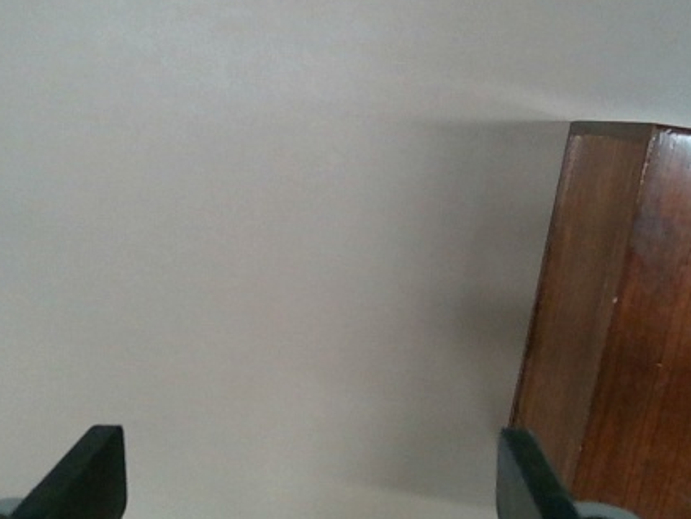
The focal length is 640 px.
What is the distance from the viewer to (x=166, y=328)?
0.675 metres

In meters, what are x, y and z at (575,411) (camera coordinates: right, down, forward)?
(0.162, 0.107, 0.452)

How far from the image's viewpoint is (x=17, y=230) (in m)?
0.669

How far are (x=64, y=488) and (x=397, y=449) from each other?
57.9 centimetres

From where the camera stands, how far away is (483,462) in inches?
26.30

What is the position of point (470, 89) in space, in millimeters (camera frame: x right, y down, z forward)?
(118, -161, 588)

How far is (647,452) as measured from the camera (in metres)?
0.425

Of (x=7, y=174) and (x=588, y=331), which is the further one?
(x=7, y=174)

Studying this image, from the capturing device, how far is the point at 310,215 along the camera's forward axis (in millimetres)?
631

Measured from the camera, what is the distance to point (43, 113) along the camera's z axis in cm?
63.8

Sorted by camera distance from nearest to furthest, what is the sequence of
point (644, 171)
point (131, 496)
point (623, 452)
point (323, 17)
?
point (644, 171), point (623, 452), point (323, 17), point (131, 496)

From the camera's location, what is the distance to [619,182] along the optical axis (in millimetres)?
431

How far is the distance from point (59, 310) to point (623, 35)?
62.8cm

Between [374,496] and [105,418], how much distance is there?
11.97 inches

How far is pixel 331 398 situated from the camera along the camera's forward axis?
671mm

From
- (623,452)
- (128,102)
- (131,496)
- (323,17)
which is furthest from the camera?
(131,496)

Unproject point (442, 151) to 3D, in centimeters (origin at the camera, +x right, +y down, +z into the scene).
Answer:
(9.4, -10.4, 60.4)

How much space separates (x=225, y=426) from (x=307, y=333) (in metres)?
0.141

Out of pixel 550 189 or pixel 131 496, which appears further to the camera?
pixel 131 496

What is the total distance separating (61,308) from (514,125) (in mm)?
505

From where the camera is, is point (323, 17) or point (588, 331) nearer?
point (588, 331)

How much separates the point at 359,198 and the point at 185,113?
192mm

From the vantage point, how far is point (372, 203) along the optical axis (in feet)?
2.041
